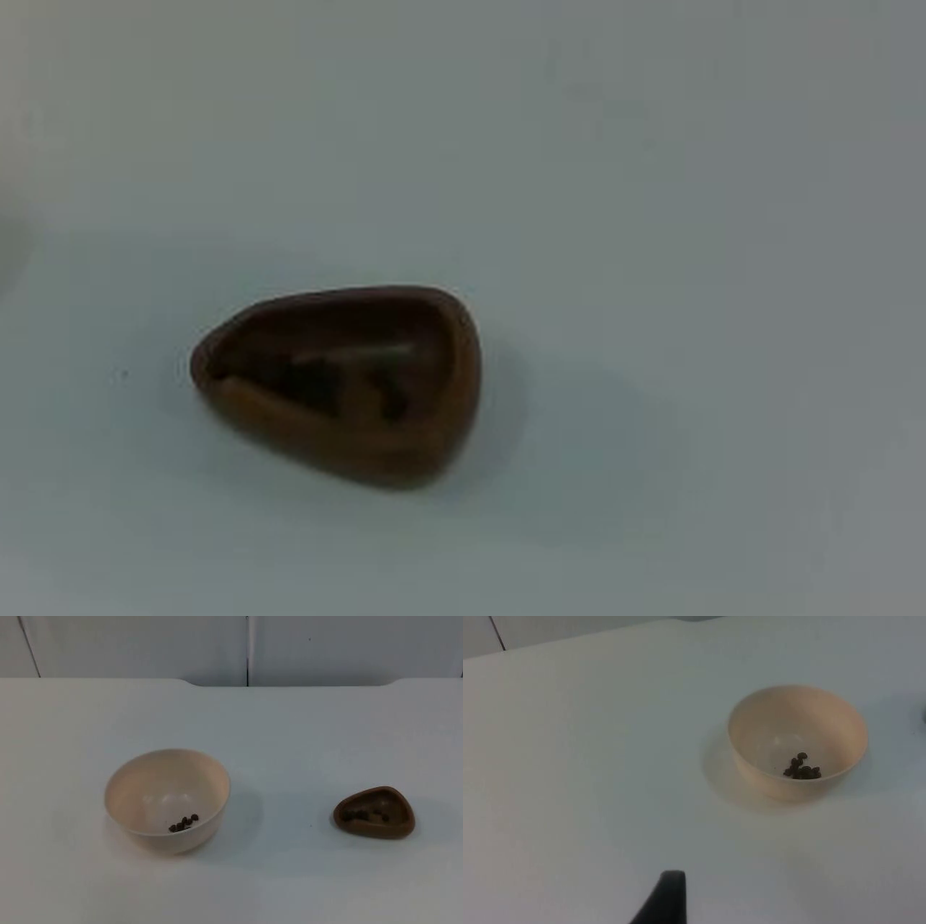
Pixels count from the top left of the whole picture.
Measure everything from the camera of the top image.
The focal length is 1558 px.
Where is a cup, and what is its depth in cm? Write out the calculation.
Position in the image: (339, 381)
Edges: (198, 388), (480, 388)
Size in pixels = 480 − 198 = 282 px
Physical size ≈ 9.1 cm
Distance from the camera = focal length × physical size / size in pixels = 1558 × 9.1 / 282 = 50.3 cm
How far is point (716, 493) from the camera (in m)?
0.486
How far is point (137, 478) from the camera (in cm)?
50.2
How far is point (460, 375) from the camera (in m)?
0.492
